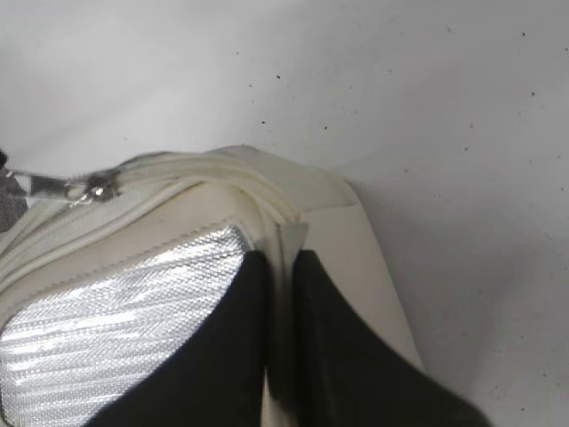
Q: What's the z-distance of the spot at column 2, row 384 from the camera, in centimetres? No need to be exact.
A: roughly 16 cm
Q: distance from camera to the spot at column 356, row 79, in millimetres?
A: roughly 238 mm
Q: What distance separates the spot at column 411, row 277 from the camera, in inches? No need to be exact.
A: roughly 9 in
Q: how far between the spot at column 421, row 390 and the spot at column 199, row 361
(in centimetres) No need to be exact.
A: roughly 3 cm
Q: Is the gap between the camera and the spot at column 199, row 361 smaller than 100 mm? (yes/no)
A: yes
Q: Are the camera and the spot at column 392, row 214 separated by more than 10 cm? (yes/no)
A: yes
